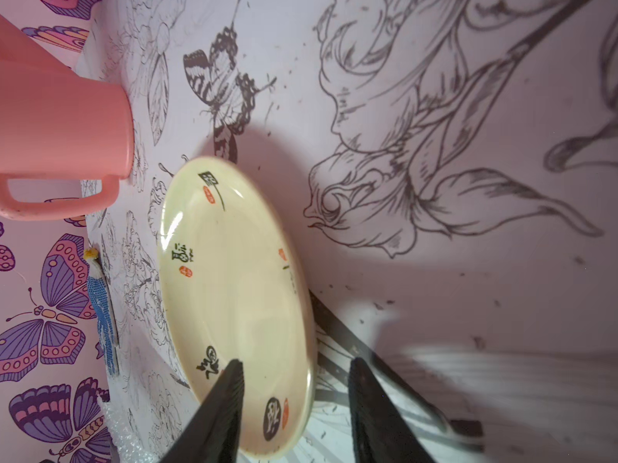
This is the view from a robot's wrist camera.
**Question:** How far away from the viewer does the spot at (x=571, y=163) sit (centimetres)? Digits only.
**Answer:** 6.2

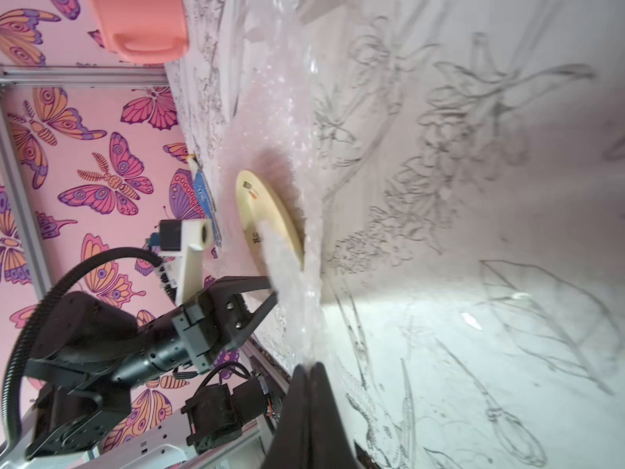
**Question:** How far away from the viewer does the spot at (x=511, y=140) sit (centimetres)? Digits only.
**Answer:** 9.1

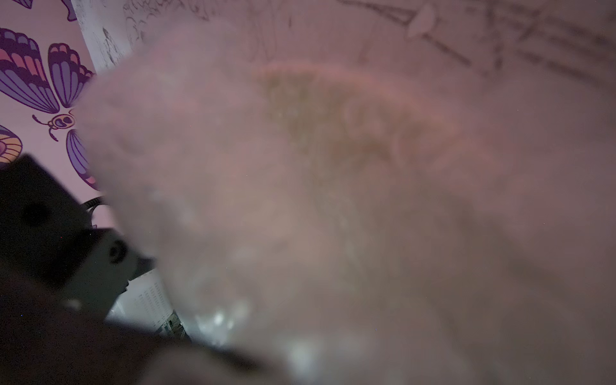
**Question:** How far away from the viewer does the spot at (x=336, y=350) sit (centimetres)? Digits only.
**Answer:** 7.5

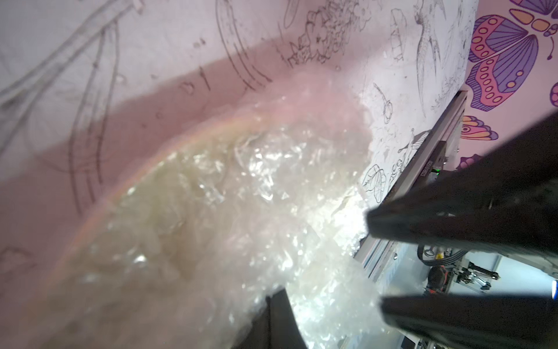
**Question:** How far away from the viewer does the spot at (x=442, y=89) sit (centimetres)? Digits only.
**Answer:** 29.1

